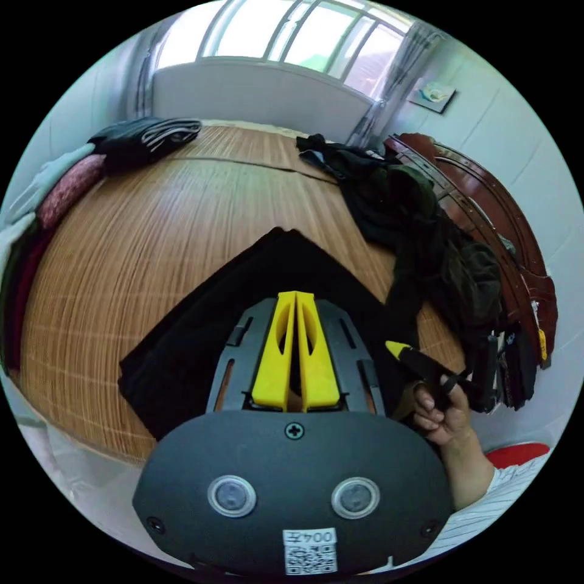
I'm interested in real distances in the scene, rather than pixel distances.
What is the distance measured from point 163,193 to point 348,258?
0.585 m

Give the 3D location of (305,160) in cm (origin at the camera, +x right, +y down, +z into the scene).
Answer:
(4.3, -72.1, 72.0)

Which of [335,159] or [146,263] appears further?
[335,159]

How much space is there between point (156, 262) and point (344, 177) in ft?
2.635

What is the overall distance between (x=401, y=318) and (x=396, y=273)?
172mm

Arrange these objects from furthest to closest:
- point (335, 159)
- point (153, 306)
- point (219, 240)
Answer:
1. point (335, 159)
2. point (219, 240)
3. point (153, 306)

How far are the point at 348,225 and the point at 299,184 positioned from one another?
256 millimetres

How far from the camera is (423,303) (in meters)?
0.476

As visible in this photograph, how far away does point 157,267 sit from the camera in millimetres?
270

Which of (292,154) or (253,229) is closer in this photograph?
(253,229)

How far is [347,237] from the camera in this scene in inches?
19.81

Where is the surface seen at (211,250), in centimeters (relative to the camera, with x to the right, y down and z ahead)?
(-18.1, -10.1, 32.8)

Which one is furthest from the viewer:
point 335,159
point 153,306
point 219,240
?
point 335,159

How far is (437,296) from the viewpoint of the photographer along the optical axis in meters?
0.465

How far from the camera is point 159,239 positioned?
0.295m

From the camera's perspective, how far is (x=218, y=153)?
21.43 inches

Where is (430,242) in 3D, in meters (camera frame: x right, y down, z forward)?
(0.474, -0.198, 0.476)

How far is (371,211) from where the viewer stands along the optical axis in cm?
60.2

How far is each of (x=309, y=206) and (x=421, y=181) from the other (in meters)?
0.442

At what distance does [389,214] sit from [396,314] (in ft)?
1.506

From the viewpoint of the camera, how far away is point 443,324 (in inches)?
18.55

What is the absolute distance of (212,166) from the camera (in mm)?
479

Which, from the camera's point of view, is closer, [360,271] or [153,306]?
[153,306]
